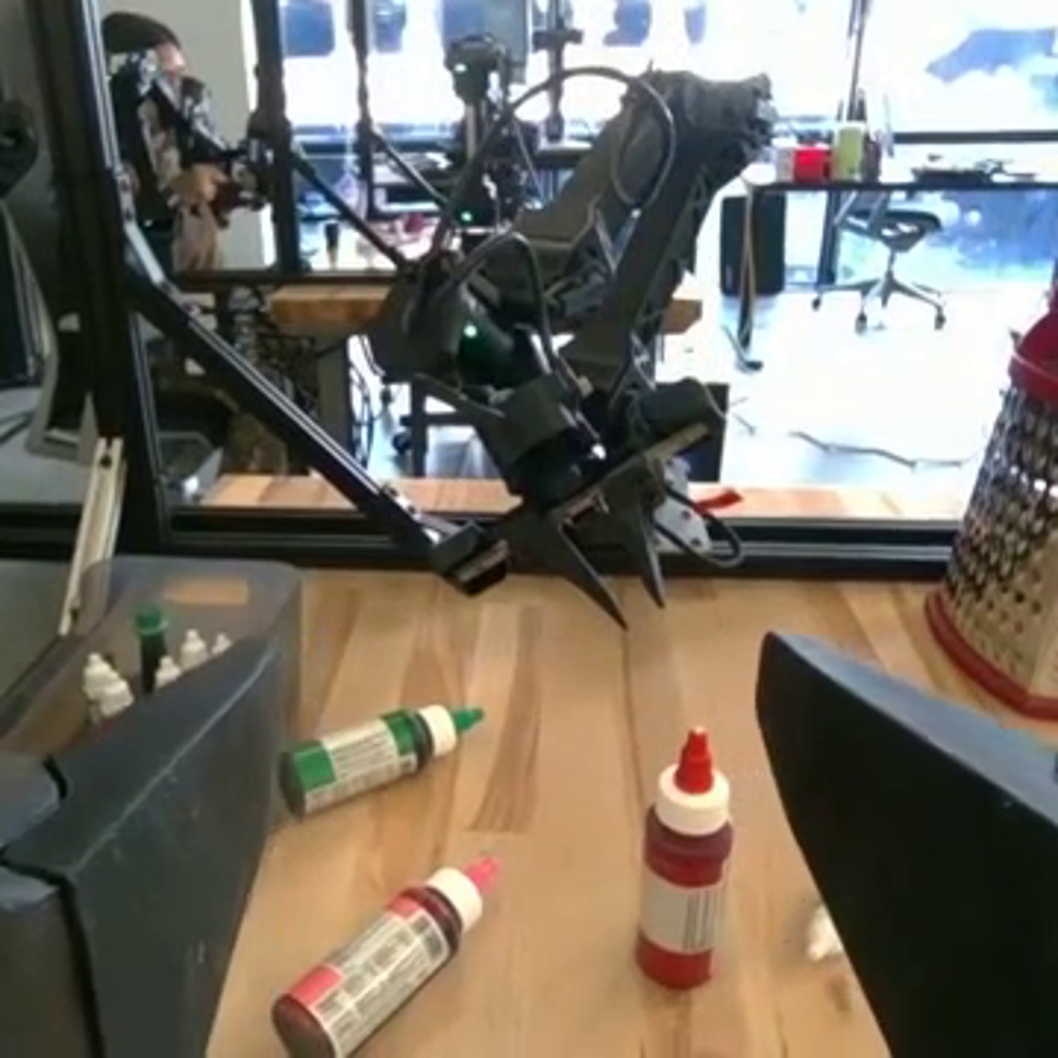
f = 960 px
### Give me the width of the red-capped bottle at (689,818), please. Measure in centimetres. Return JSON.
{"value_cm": 3.0}

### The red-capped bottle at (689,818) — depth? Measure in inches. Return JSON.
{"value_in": 14.4}

